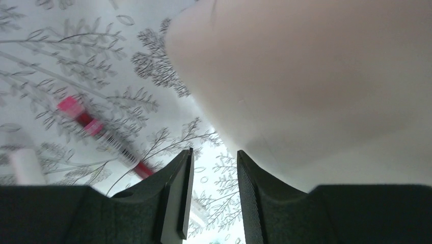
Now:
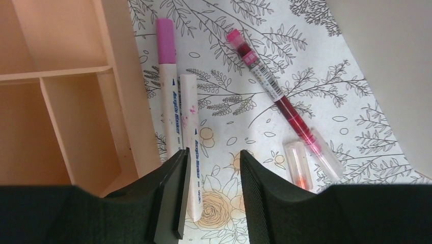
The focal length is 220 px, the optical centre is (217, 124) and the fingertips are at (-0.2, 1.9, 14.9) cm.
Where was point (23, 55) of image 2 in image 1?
out of view
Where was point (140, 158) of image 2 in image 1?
out of view
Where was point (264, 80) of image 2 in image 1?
[113, 151]
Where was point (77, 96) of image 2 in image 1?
out of view
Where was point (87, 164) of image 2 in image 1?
out of view
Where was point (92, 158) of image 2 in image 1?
out of view
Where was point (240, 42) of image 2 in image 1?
[78, 111]
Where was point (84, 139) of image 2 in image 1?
out of view
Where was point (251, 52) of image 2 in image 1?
[95, 121]
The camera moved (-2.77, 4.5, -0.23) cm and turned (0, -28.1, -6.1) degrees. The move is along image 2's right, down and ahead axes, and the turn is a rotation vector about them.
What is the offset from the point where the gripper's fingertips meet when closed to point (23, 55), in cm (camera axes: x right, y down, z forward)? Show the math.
Same point in image 1: out of view, so can't triangulate
Estimated depth ≈ 16.0 cm
Right of the camera ≈ -14.3 cm
Down from the camera ≈ -5.1 cm
Offset = (right, down, depth) - fingertips = (-14.3, -5.1, 16.0) - (-0.2, 1.9, 14.9) = (-14.1, -7.0, 1.1) cm
Between the fingers? no
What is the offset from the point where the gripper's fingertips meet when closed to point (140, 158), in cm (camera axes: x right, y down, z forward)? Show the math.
Same point in image 1: out of view, so can't triangulate
Estimated depth ≈ 13.5 cm
Right of the camera = (x - centre x) * depth / focal length = (140 - 217) * 13.5 / 220 = -4.7 cm
Down from the camera = (y - centre y) * depth / focal length = (158 - 124) * 13.5 / 220 = 2.1 cm
Offset = (right, down, depth) - fingertips = (-4.7, 2.1, 13.5) - (-0.2, 1.9, 14.9) = (-4.5, 0.2, -1.4) cm
Between the fingers? maybe
